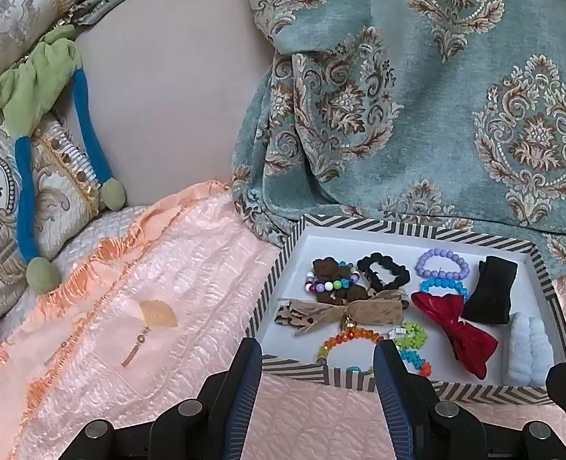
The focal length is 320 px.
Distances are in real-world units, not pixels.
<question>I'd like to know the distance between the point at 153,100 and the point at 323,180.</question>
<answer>399 mm</answer>
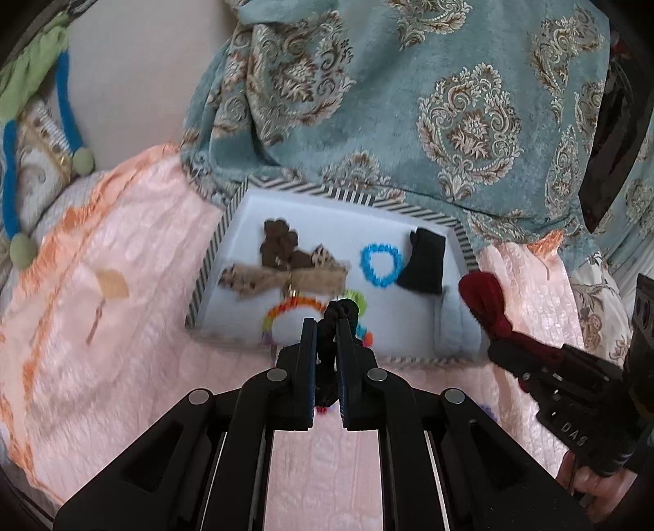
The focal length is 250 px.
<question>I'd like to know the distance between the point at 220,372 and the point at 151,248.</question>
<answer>192 mm</answer>
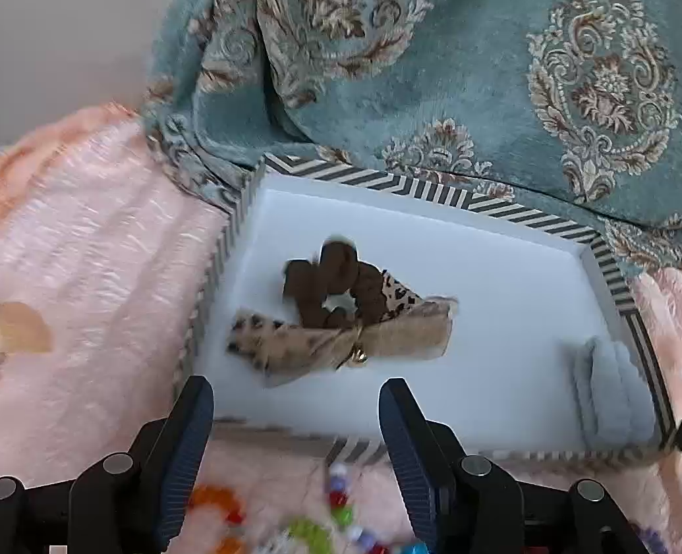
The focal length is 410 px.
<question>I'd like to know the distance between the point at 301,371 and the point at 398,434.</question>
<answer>141 mm</answer>
